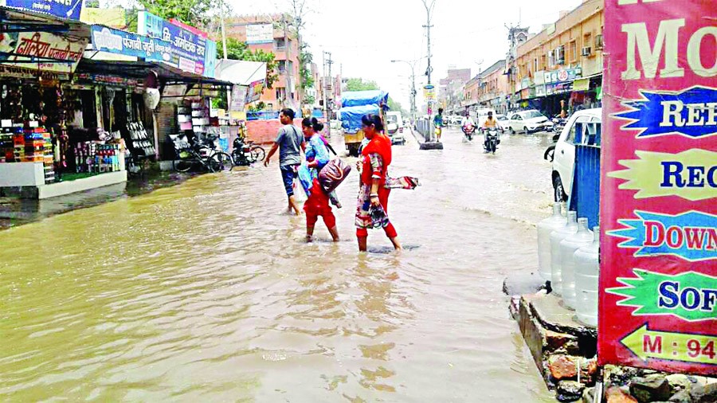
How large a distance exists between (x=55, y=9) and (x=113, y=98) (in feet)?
27.4

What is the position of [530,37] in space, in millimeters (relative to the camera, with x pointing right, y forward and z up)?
(13285, 50438, 12610)

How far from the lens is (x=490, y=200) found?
11.6 meters

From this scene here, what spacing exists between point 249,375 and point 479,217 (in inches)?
253

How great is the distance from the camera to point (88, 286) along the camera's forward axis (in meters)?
6.16

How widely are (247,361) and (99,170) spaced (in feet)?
42.1

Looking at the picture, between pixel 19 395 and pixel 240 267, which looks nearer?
pixel 19 395

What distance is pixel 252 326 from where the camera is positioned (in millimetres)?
4812

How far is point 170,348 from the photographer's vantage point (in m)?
4.41

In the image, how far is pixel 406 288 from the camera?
582cm

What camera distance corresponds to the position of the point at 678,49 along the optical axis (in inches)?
110

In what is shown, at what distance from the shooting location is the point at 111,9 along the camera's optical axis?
2608 centimetres

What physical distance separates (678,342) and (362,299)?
2.94m

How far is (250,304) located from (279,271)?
115cm

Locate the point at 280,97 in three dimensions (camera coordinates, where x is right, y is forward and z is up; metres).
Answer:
(-8.20, 69.12, 10.98)

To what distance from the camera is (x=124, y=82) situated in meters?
18.6

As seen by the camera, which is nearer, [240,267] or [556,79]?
[240,267]

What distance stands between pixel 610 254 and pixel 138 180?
51.2ft

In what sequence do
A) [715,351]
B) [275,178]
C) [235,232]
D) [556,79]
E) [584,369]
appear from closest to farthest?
[715,351] < [584,369] < [235,232] < [275,178] < [556,79]

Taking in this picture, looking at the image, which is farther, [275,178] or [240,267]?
[275,178]

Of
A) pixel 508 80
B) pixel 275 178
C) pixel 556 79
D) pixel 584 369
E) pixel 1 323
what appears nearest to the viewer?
pixel 584 369

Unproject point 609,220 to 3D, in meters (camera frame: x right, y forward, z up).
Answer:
(1.13, 2.95, -0.08)

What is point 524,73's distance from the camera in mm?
53031
